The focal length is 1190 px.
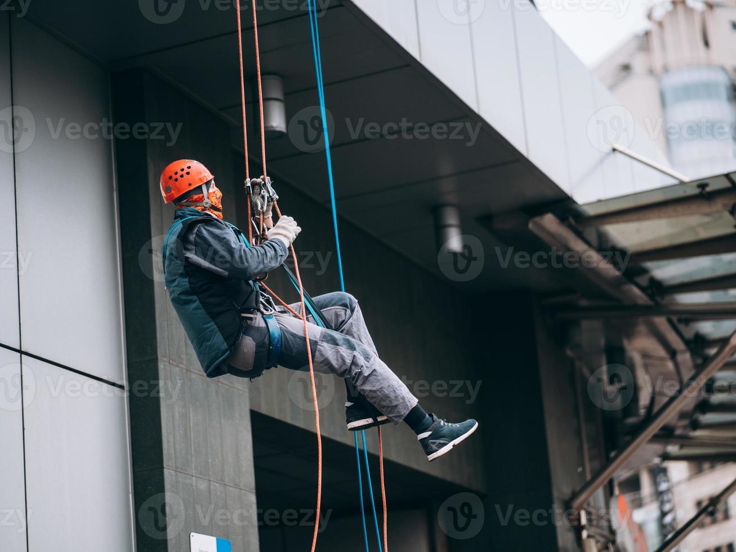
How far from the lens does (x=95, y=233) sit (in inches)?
402

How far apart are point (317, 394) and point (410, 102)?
12.2 ft

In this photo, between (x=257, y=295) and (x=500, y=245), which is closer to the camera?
(x=257, y=295)

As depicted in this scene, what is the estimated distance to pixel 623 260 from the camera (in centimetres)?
1626

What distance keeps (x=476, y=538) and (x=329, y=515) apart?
7.93 ft

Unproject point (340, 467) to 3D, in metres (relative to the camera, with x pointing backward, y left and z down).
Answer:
(-15.59, 0.36, 2.51)

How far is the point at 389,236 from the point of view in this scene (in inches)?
614

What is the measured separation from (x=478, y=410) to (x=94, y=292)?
865 centimetres

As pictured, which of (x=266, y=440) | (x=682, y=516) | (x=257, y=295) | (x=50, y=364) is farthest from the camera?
(x=682, y=516)

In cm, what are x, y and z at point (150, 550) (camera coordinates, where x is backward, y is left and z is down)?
(-956, 175, 220)

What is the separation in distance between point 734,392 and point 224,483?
532 inches

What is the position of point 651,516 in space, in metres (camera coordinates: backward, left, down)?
(-76.65, -18.13, 15.37)

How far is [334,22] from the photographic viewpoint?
406 inches

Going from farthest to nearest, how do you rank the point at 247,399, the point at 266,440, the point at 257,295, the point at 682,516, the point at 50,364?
the point at 682,516 > the point at 266,440 > the point at 247,399 > the point at 50,364 > the point at 257,295

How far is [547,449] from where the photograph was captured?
1702cm

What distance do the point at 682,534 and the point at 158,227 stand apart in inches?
495

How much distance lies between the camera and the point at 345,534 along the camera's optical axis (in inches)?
708

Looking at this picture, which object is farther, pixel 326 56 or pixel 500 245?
pixel 500 245

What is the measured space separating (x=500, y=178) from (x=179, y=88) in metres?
4.43

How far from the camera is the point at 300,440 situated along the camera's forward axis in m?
13.8

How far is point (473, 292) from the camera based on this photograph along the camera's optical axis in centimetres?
1790

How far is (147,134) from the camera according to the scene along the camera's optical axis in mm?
10503

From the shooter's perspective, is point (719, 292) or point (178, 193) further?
point (719, 292)
